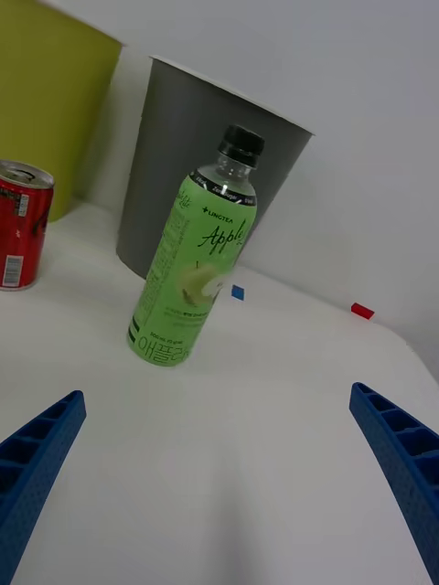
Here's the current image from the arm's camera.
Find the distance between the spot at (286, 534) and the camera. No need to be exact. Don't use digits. Twenty-four centimetres
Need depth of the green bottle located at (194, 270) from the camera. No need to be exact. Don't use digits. Twenty-seven centimetres
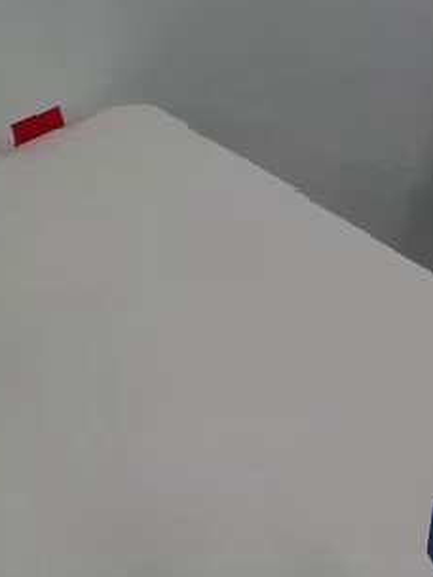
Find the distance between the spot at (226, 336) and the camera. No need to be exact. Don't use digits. Thirty-nine centimetres
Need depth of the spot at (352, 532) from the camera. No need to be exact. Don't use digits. Thirty centimetres
